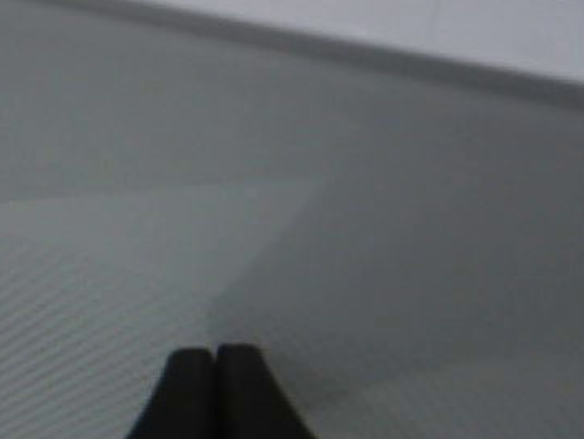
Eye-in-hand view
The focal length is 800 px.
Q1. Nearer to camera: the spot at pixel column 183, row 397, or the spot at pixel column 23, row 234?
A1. The spot at pixel column 183, row 397

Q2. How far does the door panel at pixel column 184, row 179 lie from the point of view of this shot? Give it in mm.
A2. 117 mm

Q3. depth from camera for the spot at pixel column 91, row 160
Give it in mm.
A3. 122 mm

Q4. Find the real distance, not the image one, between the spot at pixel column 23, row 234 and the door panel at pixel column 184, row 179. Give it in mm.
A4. 35 mm

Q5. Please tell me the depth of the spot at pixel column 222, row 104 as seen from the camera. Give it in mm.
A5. 110 mm

